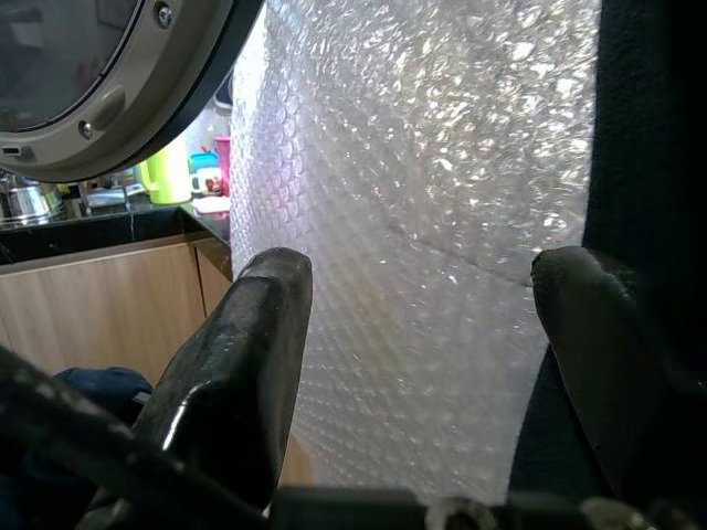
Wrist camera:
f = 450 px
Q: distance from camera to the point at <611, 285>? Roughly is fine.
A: 3 inches
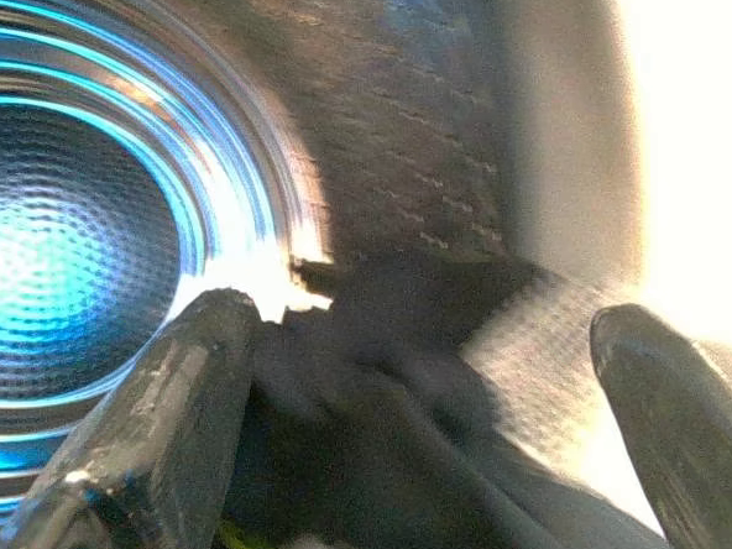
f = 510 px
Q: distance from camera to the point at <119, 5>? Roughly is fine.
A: 18 inches
